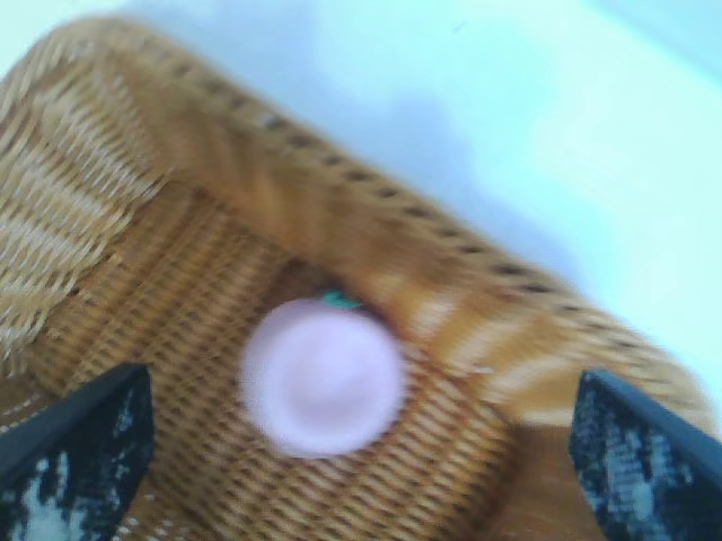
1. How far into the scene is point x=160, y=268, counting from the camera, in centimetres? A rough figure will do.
26
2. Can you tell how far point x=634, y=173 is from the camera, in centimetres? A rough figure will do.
27
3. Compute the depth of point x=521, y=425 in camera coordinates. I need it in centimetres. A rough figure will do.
24
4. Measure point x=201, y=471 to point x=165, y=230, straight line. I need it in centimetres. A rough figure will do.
11
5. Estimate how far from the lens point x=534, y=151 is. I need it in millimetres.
268
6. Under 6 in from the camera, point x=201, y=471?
no
